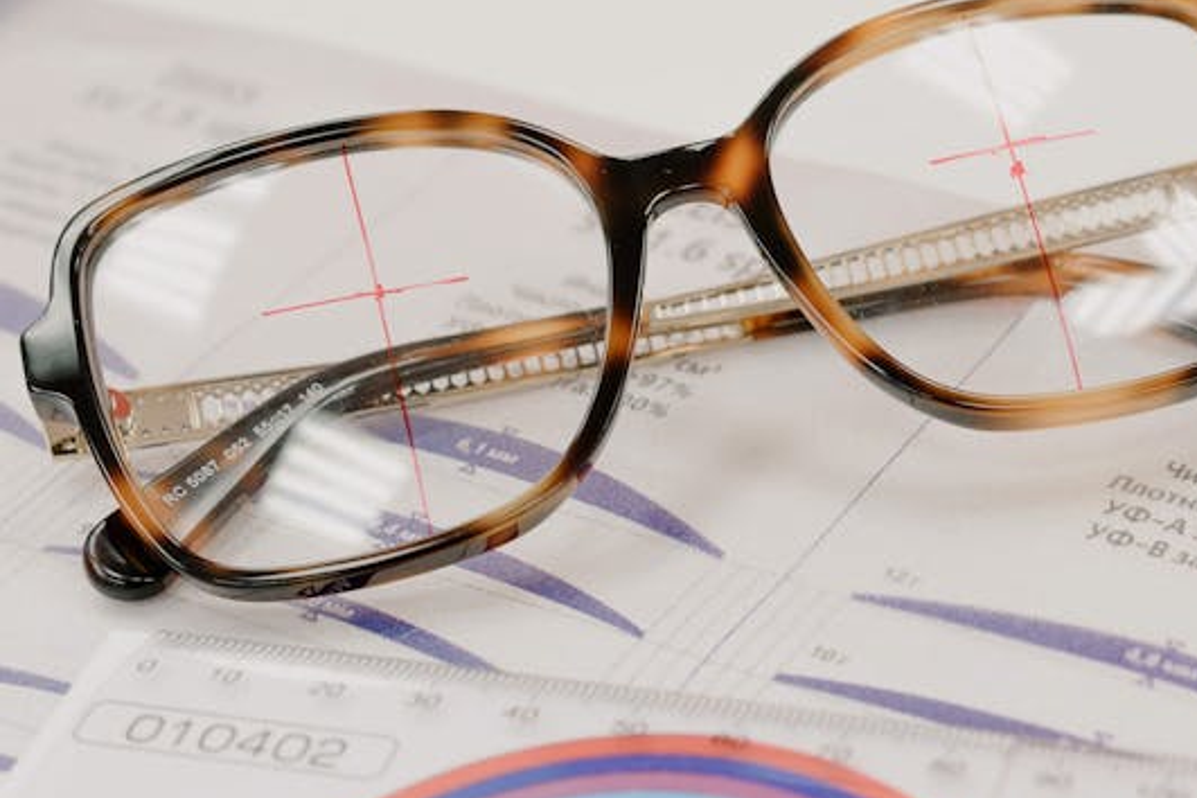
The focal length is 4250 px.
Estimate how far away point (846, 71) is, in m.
0.452
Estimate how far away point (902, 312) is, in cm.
45.5
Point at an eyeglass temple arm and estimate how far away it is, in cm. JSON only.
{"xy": [688, 330], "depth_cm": 45.3}
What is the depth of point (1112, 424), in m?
0.443
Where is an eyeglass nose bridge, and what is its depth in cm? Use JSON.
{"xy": [681, 179], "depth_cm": 43.6}
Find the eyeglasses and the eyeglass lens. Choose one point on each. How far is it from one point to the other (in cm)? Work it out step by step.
Eyeglasses: at (530, 314), depth ≈ 46.2 cm
Eyeglass lens: at (352, 348), depth ≈ 45.3 cm
Gap across the image ≈ 1.9 cm
Depth gap = 46.2 − 45.3 = 0.9 cm
Distance = √(gap across the image² + depth gap²) = √(1.9² + 0.9²) = 2.1 cm
